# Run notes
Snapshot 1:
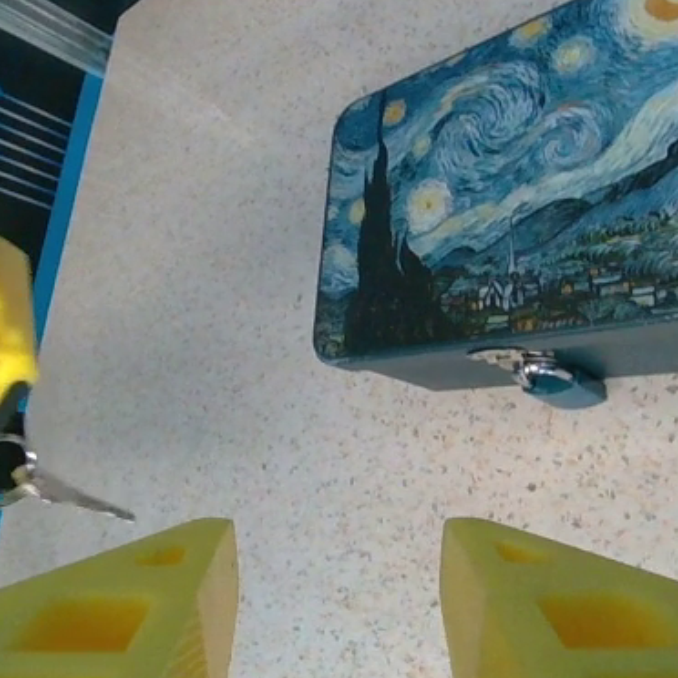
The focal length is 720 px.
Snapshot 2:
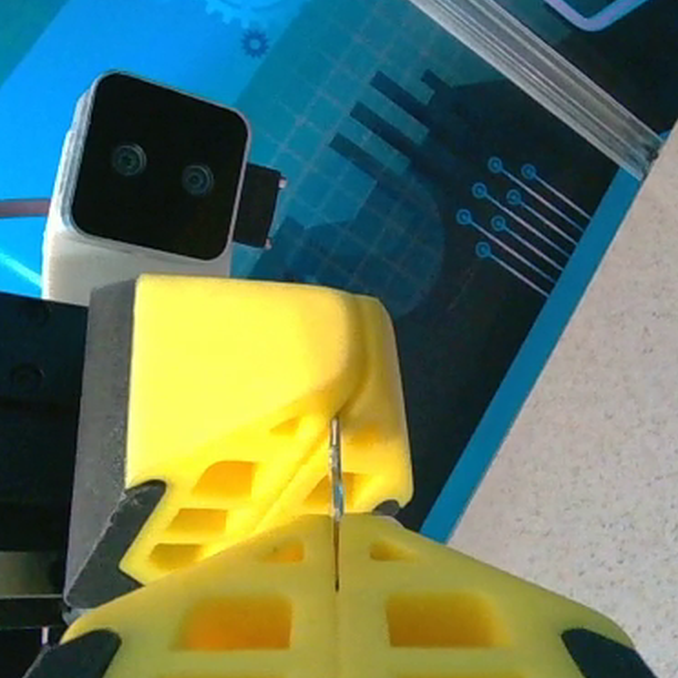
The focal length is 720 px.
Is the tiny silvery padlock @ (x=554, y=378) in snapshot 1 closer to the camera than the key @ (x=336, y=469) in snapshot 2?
No.
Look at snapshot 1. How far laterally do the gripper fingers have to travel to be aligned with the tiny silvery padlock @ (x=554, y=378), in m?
Right by 0.09 m.
